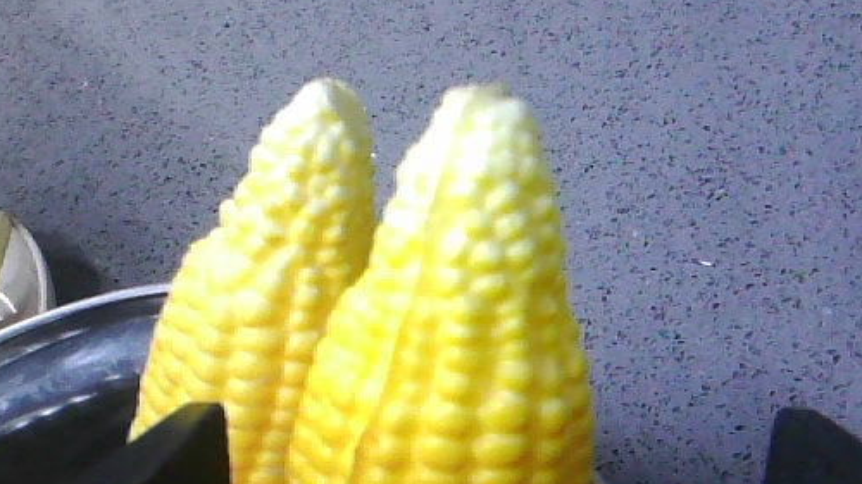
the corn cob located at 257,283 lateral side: Left
